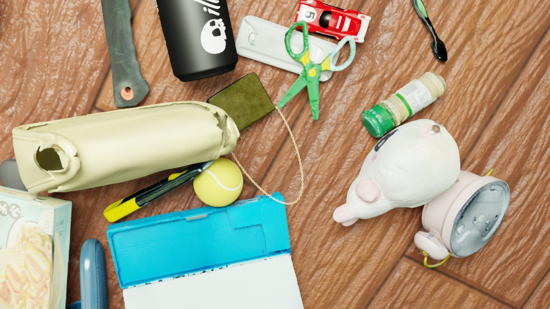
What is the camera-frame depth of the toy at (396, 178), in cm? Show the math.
Edges: (333, 218), (453, 137)
Actual size parallel to the image plane ~ 18.9 cm
Apparent size = sqrt((453 - 333)**2 + (218 - 137)**2) = 145 px
Focal length ~ 470 px
Depth = focal length * actual size / apparent size = 470 * 18.9 / 145 = 61.3 cm
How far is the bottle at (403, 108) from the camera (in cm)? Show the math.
Edges: (366, 128), (443, 77)
Actual size parallel to the image plane ~ 12.3 cm
Apparent size = sqrt((443 - 366)**2 + (128 - 77)**2) = 92 px
Depth = focal length * actual size / apparent size = 470 * 12.3 / 92 = 62.8 cm
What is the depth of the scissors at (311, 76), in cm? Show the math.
Edges: (305, 22), (278, 108)
Actual size parallel to the image plane ~ 11.4 cm
Apparent size = sqrt((305 - 278)**2 + (108 - 22)**2) = 90 px
Depth = focal length * actual size / apparent size = 470 * 11.4 / 90 = 59.5 cm
